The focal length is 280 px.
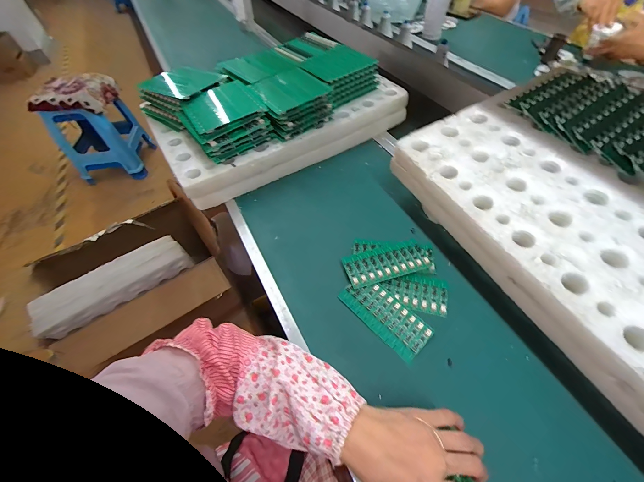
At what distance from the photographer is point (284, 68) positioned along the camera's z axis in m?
0.65

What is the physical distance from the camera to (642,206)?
0.35m

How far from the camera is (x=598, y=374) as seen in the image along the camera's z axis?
1.015ft

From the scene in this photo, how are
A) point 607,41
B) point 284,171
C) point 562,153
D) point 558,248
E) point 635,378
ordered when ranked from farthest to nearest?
1. point 607,41
2. point 284,171
3. point 562,153
4. point 558,248
5. point 635,378

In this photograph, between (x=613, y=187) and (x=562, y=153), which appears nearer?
(x=613, y=187)

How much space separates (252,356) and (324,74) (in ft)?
2.13

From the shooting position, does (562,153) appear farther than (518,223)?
Yes

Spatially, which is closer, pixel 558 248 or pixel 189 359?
pixel 189 359

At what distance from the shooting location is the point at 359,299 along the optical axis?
0.44 metres

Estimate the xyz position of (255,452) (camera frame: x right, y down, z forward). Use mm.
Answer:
(-110, 352, 466)

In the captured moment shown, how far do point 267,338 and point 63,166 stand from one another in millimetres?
2514

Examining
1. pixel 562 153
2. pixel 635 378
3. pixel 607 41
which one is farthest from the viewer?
pixel 607 41

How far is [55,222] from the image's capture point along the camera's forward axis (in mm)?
1766

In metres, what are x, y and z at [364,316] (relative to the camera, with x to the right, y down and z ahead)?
(0.065, 0.116, 0.428)

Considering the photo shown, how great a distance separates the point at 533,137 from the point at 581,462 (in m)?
0.44

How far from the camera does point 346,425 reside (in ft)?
0.89

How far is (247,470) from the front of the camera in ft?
1.39

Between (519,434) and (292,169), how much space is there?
59.0 cm

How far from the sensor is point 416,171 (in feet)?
1.46

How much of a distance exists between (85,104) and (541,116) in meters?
2.07

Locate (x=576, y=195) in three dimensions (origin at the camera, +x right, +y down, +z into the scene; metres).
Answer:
(0.342, -0.061, 0.378)

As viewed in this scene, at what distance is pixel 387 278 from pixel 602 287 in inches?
9.77

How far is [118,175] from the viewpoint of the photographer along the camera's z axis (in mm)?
1851
